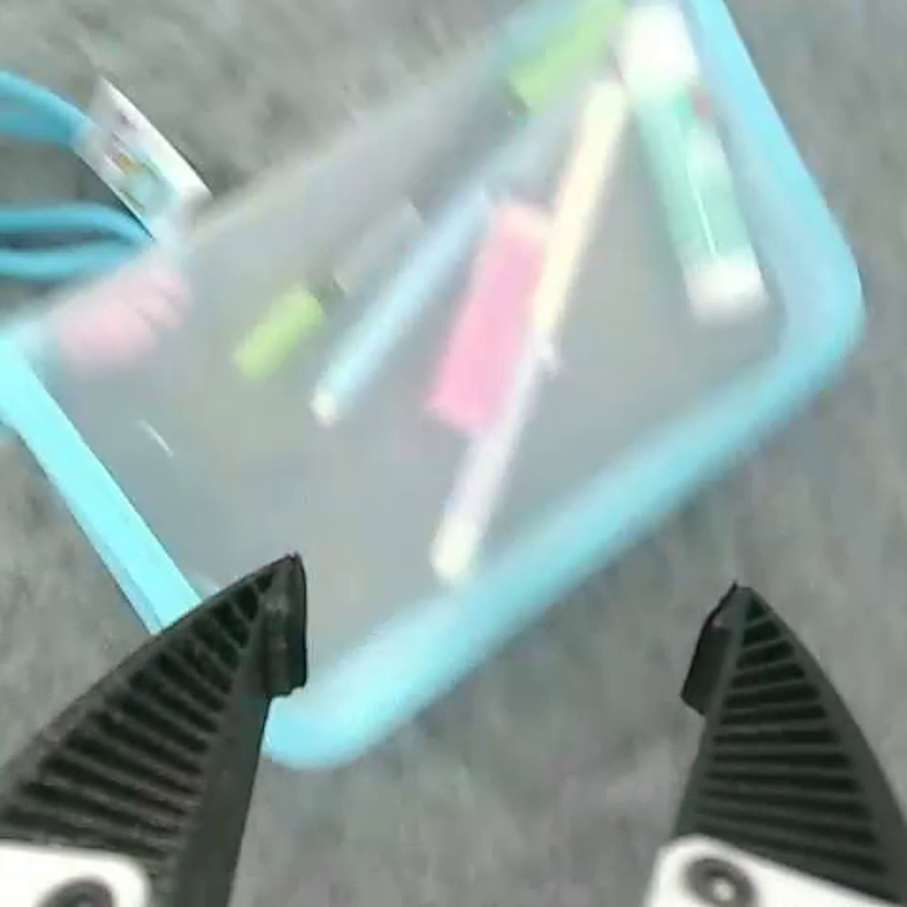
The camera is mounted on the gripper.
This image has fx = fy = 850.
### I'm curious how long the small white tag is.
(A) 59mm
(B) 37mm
B

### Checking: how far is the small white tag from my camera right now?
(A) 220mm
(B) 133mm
A

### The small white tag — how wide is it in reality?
19mm.

